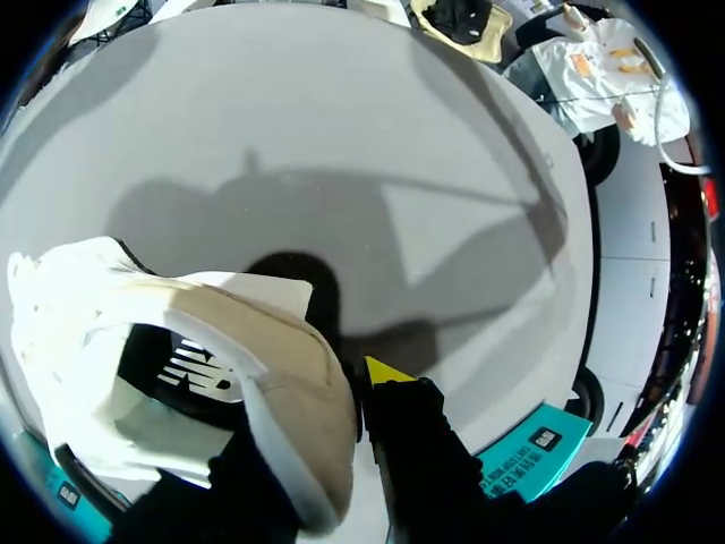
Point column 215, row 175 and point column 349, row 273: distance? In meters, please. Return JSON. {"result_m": 0.120}
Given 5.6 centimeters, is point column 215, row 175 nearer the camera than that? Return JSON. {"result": false}
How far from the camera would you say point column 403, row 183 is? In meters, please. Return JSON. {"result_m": 0.185}
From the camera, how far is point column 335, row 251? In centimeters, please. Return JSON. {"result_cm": 16.8}
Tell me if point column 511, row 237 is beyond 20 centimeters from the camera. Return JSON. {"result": true}
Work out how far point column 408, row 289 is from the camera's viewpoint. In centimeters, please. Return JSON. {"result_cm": 19.0}
